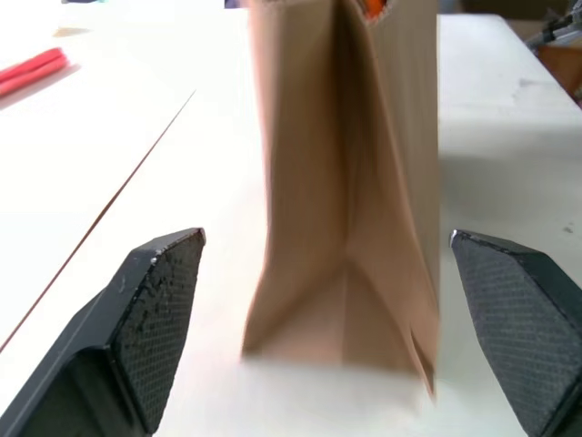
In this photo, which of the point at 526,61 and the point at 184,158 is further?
the point at 526,61

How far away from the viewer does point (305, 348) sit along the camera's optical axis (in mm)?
167

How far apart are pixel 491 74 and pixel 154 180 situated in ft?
1.247

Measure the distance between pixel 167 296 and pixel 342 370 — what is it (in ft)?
0.367

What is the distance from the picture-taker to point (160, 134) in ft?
0.996

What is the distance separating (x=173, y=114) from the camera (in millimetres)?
327

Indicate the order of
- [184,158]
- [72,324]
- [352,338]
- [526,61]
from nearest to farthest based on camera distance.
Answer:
1. [72,324]
2. [352,338]
3. [184,158]
4. [526,61]

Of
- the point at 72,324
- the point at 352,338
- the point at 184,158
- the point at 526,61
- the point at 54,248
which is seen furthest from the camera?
the point at 526,61

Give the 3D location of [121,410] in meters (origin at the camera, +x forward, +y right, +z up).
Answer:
(0.062, -0.030, -0.033)

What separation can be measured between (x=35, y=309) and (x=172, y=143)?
0.158 metres

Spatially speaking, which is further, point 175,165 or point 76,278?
point 175,165

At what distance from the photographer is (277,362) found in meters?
0.163

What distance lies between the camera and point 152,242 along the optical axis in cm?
8.4

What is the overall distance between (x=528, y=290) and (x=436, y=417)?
104 mm

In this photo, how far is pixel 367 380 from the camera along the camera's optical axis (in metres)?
0.157

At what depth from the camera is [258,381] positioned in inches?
6.21

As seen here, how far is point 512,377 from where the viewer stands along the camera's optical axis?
0.074m

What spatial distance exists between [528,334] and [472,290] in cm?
2.3

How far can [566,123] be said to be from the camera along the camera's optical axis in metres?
0.325

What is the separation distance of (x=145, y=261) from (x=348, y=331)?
0.123 m

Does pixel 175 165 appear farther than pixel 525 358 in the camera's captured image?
Yes

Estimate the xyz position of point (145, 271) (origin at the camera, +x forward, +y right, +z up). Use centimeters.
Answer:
(6.8, -2.8, -1.0)

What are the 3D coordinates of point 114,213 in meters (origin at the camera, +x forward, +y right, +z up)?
(0.239, -0.119, 0.004)
